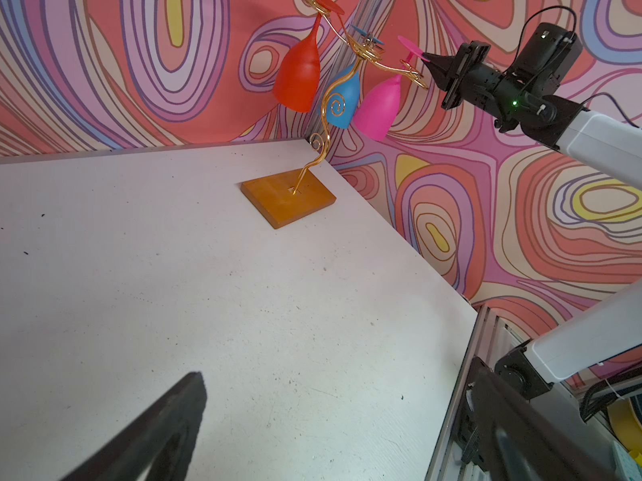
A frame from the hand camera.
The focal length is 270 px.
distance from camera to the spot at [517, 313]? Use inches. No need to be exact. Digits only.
27

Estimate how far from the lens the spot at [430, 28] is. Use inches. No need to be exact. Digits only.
25

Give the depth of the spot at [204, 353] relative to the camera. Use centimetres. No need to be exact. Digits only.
36

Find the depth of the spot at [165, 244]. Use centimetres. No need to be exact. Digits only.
44

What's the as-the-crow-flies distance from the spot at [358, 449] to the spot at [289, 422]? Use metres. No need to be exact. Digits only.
0.10

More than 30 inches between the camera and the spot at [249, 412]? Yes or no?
no

